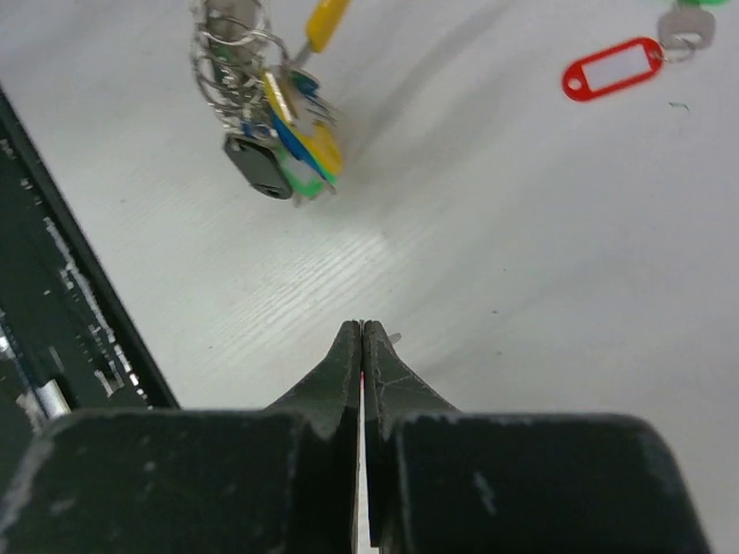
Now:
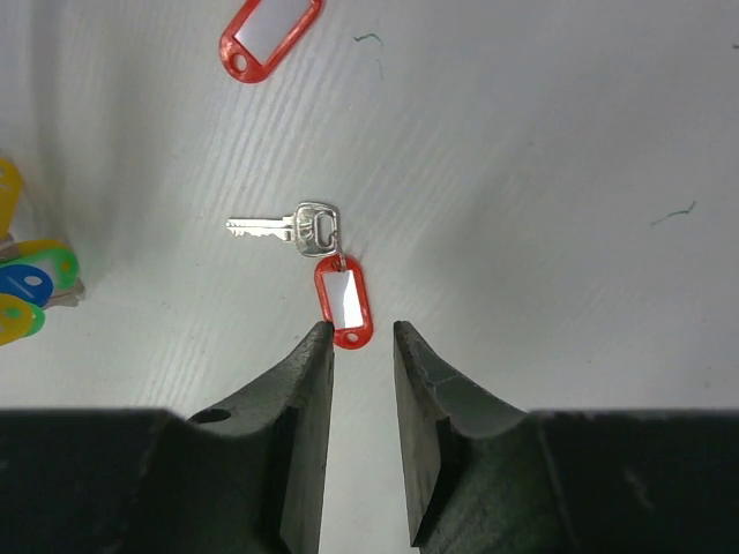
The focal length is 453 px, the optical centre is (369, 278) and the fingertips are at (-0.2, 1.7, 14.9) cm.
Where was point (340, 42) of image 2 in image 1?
[657, 102]
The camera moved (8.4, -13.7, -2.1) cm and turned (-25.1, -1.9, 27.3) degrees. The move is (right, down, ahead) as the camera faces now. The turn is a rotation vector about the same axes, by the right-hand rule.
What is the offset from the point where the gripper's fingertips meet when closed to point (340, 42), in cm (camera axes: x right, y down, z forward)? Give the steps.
In image 1: (657, 102)
Lens distortion: small
Without the rotation = (657, 102) rotated by (25.1, 1.9, -27.3) degrees = (587, -403)
Parallax in y = -403 - 42 = -445 px
Pixels from centre = -403 - 278 = -681 px
Depth = (focal length · move down - pixels from centre · move ahead) / parallax = (453 · (-13.7) - (-681) · (-2.1)) / (-445) = (-6206.1 - 1430.1) / (-445) = -7636.2 / (-445) = 17.2 cm
Right of the camera = (x - centre x) · depth / focal length = (340 - 369) · 17.2 / 453 = -1.1 cm
Down from the camera = (y - centre y) · depth / focal length = (42 - 278) · 17.2 / 453 = -9.0 cm
Offset = (right, down, depth) - fingertips = (-1.1, -9.0, 17.2) - (-0.2, 1.7, 14.9) = (-0.9, -10.7, 2.3) cm
If I closed now, would that point be between the fingertips? no
